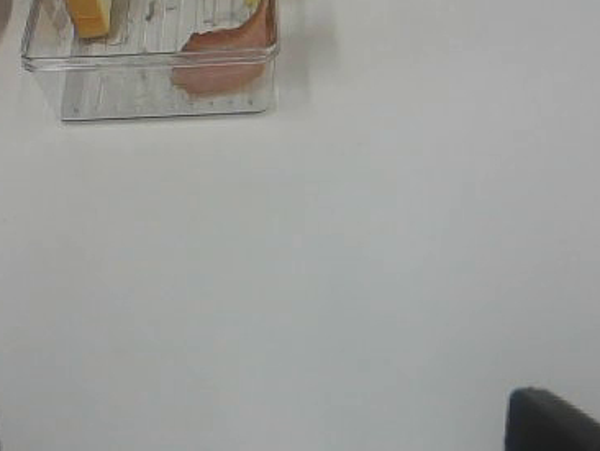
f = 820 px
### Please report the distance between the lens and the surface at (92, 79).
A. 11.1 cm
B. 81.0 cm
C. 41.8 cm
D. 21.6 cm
C

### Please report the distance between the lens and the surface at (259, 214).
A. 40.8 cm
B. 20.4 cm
A

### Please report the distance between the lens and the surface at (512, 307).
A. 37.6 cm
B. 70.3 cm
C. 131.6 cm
A

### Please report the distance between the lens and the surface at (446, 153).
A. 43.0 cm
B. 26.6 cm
A

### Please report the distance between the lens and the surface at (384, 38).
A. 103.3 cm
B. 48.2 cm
B

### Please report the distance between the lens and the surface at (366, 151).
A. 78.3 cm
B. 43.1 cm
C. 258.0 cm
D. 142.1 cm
B

